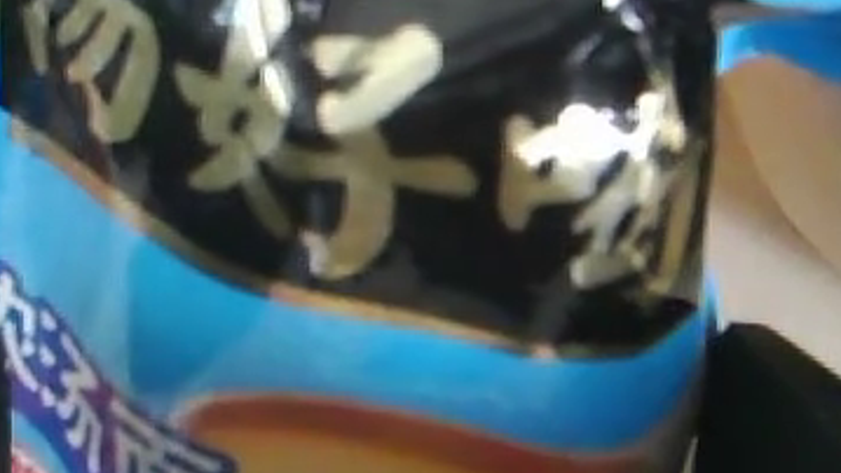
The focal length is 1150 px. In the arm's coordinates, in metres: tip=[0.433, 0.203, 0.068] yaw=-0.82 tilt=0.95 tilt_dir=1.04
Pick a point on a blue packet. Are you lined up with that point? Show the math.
Blue packet: at (275, 190)
Spot straight below the gripper: (358, 401)
Gap right in the picture ≈ 0.005 m (measured in the arm's xy plane; from this camera angle, the point appears left of the landing spot)
Gap up in the picture ≈ 0.008 m
Picture right, in the arm's axes = (cos(yaw), sin(yaw)) = (cos(-0.82), sin(-0.82)) = (0.682, -0.731)
Picture up, in the arm's axes = (-sin(yaw), cos(yaw)) = (0.731, 0.682)
Move = gap right × picture right + gap up × picture up = 0.005 × (0.682, -0.731) + 0.008 × (0.731, 0.682) = (0.009, 0.002) m
New position = tip + move = (0.433, 0.203) + (0.009, 0.002) = (0.442, 0.205) m
Length of the move = √(0.009² + 0.002²) = 0.009 m
Lined up (within 0.02 m)? 0.009 < 0.02, so yes
